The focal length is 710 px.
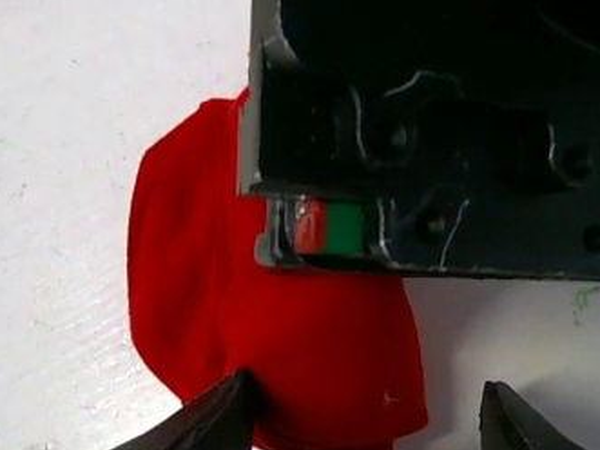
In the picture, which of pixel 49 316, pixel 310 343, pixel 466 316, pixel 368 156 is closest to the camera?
pixel 368 156

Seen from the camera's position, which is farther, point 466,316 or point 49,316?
point 49,316

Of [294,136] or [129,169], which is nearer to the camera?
[294,136]

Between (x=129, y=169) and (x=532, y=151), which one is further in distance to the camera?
(x=129, y=169)

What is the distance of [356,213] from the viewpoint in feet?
0.238

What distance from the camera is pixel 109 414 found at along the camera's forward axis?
0.189m

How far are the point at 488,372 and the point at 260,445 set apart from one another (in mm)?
55

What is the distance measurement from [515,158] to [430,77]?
0.046 ft

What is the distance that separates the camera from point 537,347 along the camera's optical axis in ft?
0.520

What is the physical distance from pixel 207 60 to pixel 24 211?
66mm

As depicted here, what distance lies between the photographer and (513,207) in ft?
0.233

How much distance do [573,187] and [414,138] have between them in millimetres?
18

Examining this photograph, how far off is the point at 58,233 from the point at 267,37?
157 millimetres

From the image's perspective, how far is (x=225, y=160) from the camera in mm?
169

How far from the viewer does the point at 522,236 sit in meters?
0.071

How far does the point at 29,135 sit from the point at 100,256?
4.3cm

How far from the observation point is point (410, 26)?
63mm

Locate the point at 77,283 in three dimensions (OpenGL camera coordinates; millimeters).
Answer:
(-60, -16, -201)

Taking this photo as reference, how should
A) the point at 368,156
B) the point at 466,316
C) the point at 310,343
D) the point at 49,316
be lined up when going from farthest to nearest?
the point at 49,316, the point at 466,316, the point at 310,343, the point at 368,156

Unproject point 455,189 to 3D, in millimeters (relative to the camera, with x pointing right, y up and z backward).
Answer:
(15, 3, -69)

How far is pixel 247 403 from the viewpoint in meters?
0.139

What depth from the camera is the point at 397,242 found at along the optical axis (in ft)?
0.223

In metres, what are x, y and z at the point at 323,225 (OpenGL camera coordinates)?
(0.003, 0.000, -0.072)
